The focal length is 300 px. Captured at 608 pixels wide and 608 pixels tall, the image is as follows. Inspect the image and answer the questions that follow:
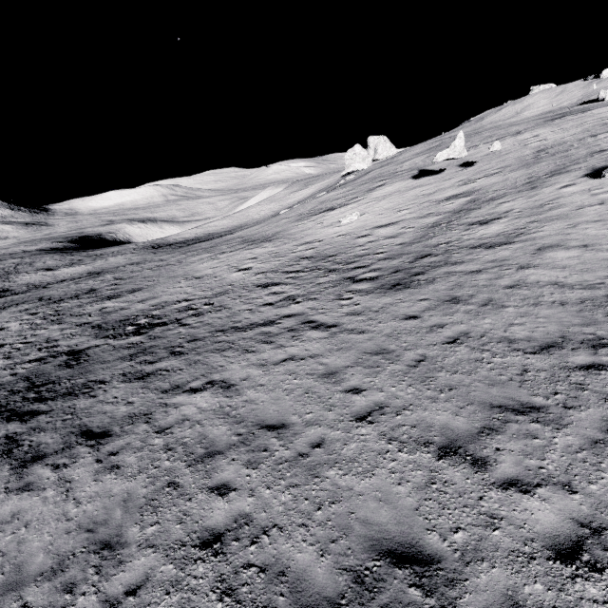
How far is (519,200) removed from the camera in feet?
62.0

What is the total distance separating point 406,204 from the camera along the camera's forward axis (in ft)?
88.0

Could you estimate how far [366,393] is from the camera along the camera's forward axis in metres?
8.45

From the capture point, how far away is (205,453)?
7.79 m

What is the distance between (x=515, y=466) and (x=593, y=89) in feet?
368

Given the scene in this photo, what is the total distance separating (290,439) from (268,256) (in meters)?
20.6

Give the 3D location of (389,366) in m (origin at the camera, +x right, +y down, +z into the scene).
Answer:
(2.60, 1.91, 9.31)

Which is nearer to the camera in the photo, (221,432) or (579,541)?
(579,541)

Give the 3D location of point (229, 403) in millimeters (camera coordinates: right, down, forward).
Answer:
(-2327, 3097, 9484)

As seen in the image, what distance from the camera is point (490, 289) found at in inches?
464

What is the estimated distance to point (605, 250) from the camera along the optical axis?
11742mm

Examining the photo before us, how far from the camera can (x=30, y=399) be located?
12500 millimetres

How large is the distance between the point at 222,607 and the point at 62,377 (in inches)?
527

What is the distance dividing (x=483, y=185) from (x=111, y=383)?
90.5 feet

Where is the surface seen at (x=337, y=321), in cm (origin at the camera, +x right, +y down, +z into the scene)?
(142, 74, 1278)

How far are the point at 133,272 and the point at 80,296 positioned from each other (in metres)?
8.11

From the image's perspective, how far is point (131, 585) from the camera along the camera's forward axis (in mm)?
5332

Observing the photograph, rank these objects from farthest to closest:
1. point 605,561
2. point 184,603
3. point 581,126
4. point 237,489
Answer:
point 581,126, point 237,489, point 184,603, point 605,561

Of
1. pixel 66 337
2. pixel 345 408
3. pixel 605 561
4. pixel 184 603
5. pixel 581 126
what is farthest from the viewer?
pixel 581 126

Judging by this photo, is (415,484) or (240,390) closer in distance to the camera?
(415,484)

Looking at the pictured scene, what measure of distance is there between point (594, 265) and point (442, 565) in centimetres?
1201

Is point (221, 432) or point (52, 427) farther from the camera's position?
point (52, 427)

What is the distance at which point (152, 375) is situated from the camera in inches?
480
